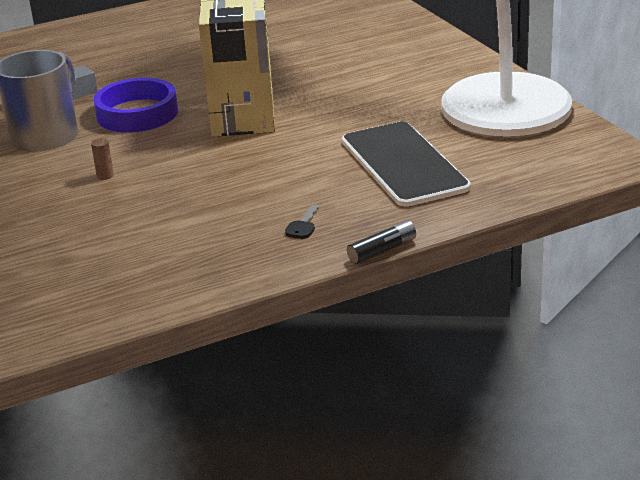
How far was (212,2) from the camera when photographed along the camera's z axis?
1304mm

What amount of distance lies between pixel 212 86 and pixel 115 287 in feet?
0.980

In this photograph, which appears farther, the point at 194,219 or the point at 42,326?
the point at 194,219

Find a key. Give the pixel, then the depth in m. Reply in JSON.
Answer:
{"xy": [303, 225], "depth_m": 1.145}

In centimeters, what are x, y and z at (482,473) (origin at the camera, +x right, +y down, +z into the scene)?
(26.2, 37.7, 199.2)

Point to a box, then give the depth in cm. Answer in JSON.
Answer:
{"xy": [236, 66], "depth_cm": 128.0}

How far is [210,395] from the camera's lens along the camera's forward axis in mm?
2205

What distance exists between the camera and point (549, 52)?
134.31 inches

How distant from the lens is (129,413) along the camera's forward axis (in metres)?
2.175

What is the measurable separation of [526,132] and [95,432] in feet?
3.753

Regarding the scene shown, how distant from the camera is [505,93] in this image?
4.315 ft

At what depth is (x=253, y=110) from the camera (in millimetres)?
1307

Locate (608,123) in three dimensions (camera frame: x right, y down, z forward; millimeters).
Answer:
(303, -122, 1294)

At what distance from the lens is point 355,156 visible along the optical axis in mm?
1257

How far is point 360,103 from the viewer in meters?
1.371

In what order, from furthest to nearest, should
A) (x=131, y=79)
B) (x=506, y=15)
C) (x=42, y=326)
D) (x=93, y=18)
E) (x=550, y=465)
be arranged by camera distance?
(x=550, y=465), (x=93, y=18), (x=131, y=79), (x=506, y=15), (x=42, y=326)

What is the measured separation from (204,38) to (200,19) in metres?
0.020

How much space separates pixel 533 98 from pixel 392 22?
0.315 m

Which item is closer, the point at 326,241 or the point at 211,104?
the point at 326,241
